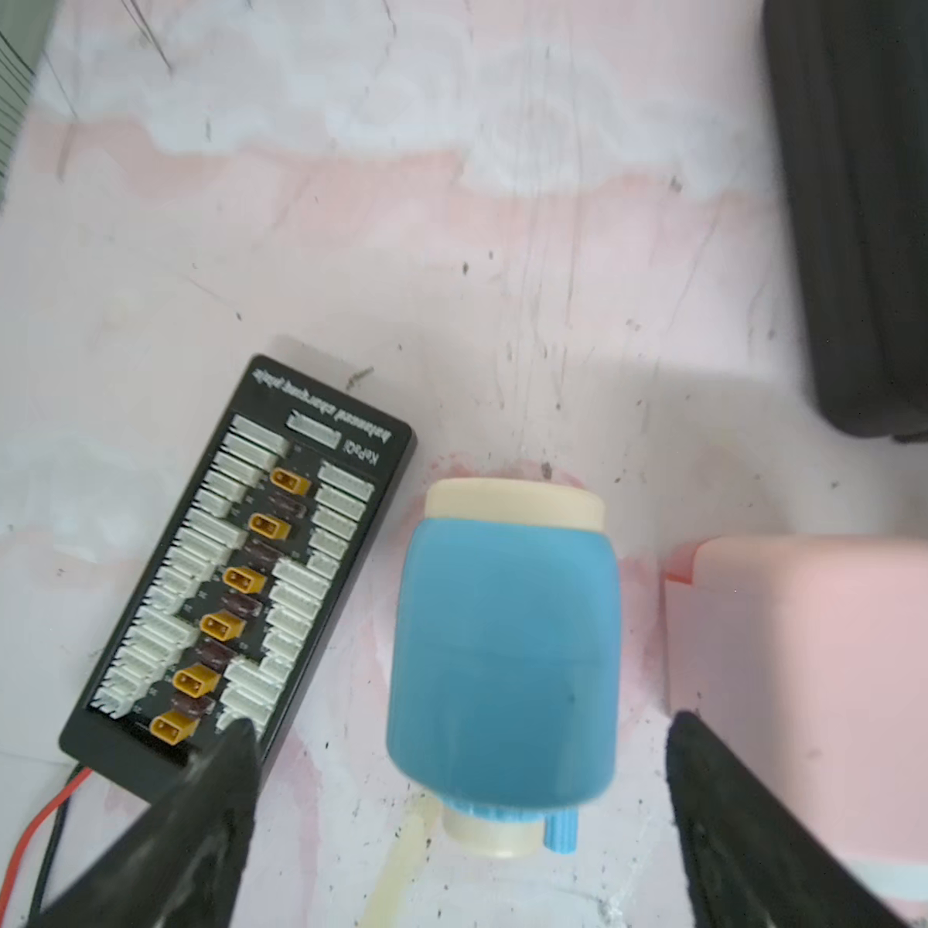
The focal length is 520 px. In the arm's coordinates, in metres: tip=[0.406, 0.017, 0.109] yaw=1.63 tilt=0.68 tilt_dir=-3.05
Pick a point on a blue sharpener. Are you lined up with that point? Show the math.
Blue sharpener: at (503, 657)
Going straight down, the gripper lands at: (466, 722)
Error right in the image: about 0.008 m
Error up in the image: about 0.013 m
Image right, in the arm's axes = (cos(yaw), sin(yaw)) = (cos(1.63), sin(1.63)) = (-0.059, 0.998)
Image up, in the arm's axes = (-sin(yaw), cos(yaw)) = (-0.998, -0.059)
Move = error right * image right + error up * image up = 0.008 * (-0.059, 0.998) + 0.013 * (-0.998, -0.059) = (-0.013, 0.007) m
New position = tip + move = (0.406, 0.017) + (-0.013, 0.007) = (0.393, 0.024) m
Distance to move = sqrt((-0.013)^2 + 0.007^2) = 0.015 m
Lined up (within 0.02 m)? 0.015 < 0.02, so yes
